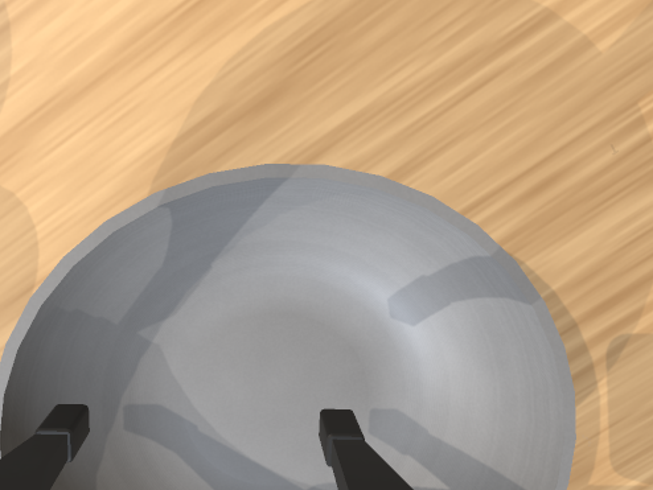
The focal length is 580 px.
Question: Tell me which way, left or right, the TCP should go for the bowl at [246, 371].
Answer: From what I can see, right.

Question: Test item: indicate whether pixel [450, 415] is located left or right of the gripper.
Answer: Pretty sure it's right.

Question: sideways move needed to align with pixel [587, 119]?
Answer: Approximately 0.110 m to the right.

Question: How deep is the bowl at [246, 371] relative to the fingertips, in the gripper's pointing direction?
Answer: 0.025 m in the pointing direction.

Question: How much higher or lower than the tool line is the bowl at [246, 371], as seen by the wrist camera?
Answer: Just 0.005 m up.

Question: What's the remaining forward stroke to pixel [450, 415]?
Answer: It's 0.019 m.

